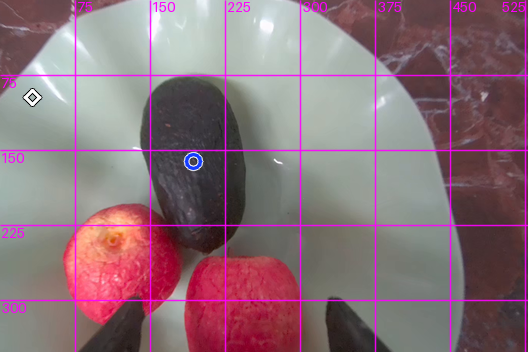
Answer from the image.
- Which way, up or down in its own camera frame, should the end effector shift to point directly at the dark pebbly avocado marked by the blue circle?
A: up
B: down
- A
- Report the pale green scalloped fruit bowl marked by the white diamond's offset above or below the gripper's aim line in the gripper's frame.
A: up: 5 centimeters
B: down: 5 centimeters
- A
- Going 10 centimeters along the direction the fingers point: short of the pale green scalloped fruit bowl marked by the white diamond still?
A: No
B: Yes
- A
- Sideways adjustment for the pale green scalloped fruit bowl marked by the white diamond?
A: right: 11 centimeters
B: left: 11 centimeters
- B
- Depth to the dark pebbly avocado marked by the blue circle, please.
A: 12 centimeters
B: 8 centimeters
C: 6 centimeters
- A
